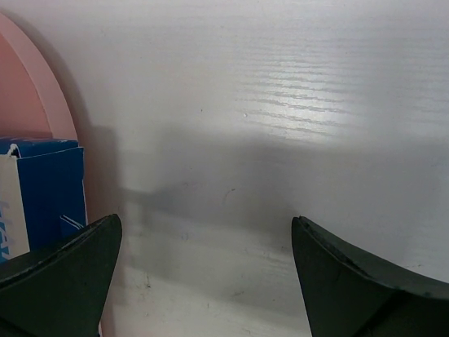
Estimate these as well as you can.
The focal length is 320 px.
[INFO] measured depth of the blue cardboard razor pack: 0.13 meters
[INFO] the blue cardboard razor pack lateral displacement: left by 0.07 meters
